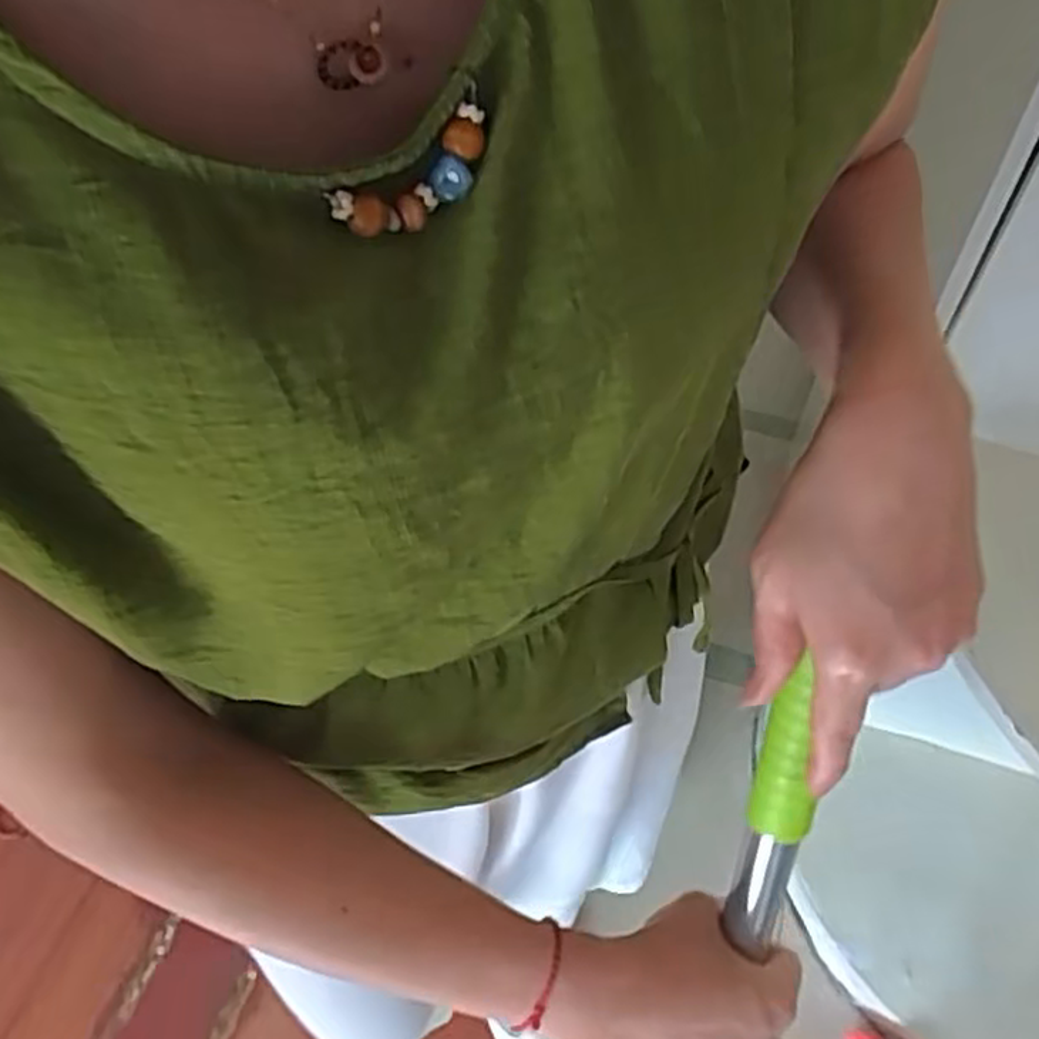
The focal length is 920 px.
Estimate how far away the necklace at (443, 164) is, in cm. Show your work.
Edge pixels: (336, 222), (485, 110)
Actual size ~ 4.5 cm
Size in the image = sqrt((485 - 336)**2 + (222 - 110)**2) = 186 px
Distance = focal length * actual size / size in the image = 920 * 4.5 / 186 = 22.3 cm
